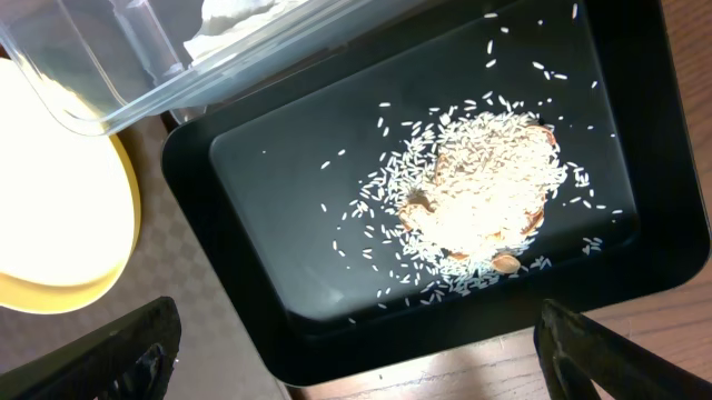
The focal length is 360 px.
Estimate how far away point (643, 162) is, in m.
0.211
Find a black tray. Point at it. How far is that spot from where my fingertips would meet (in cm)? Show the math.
Where the fingertips would meet: pixel (351, 330), depth ≈ 9.5 cm
Black tray: pixel (250, 183), depth ≈ 25.2 cm
Ahead = object depth - fingertip depth = 25.2 - 9.5 = 15.7 cm
Right of the fingertips ≈ -7.1 cm
Down from the fingertips ≈ -4.5 cm
Distance = √(ahead² + right² + down²) = √(15.7² + (-7.1)² + (-4.5)²) = 17.8 cm
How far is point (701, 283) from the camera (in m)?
0.238
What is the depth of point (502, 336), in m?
0.220
